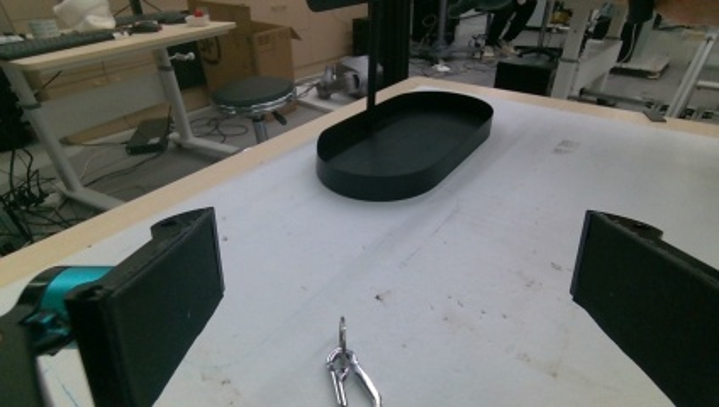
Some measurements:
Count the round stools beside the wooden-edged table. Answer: One stool
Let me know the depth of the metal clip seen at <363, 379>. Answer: Its depth is about 21.7 cm.
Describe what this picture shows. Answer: Two black gripper jaws reach over a white-topped table holding a shiny metal clip and a dark oval tray, with desks, a stool and cardboard boxes in the background.
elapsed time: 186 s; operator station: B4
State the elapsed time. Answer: 186 s
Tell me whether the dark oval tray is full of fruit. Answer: No, there is no fruit in the tray.
